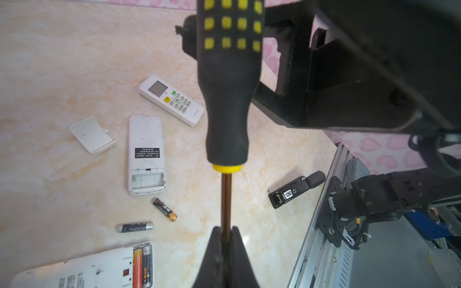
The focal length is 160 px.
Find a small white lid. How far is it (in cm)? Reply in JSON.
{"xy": [93, 137], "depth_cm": 25.5}
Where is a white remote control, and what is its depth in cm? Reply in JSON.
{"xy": [156, 89], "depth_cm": 33.4}
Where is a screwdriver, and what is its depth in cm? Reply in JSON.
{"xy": [229, 20], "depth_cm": 5.6}
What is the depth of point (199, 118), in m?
0.350
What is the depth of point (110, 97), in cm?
29.9
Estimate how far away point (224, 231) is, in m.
0.079
